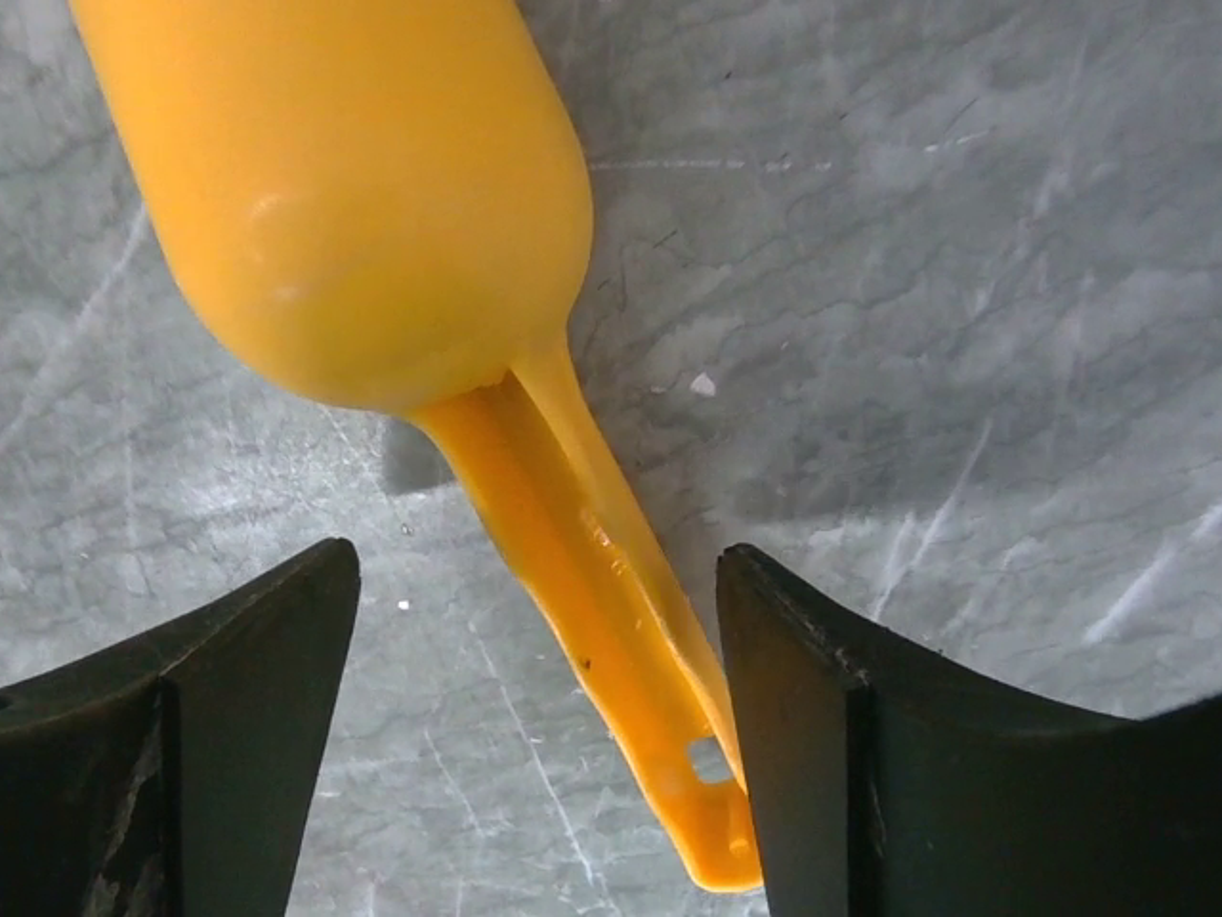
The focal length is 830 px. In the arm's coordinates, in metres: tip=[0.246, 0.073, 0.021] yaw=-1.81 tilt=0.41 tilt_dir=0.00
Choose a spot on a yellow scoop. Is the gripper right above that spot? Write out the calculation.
Yellow scoop: pixel (354, 151)
Going straight down, the gripper lands at: (536, 558)
Gap right in the image: about -0.017 m
Gap up in the image: about 0.072 m
Image right, in the arm's axes = (cos(yaw), sin(yaw)) = (cos(-1.81), sin(-1.81)) = (-0.237, -0.972)
Image up, in the arm's axes = (-sin(yaw), cos(yaw)) = (0.972, -0.237)
Move = gap right * image right + gap up * image up = -0.017 * (-0.237, -0.972) + 0.072 * (0.972, -0.237) = (0.074, -0.001) m
Target = tip + move = (0.246, 0.073) + (0.074, -0.001) = (0.320, 0.072) m
Distance to move = sqrt(0.074^2 + (-0.001)^2) = 0.074 m
Lined up (within 0.02 m)? 0.074 >= 0.02, so no
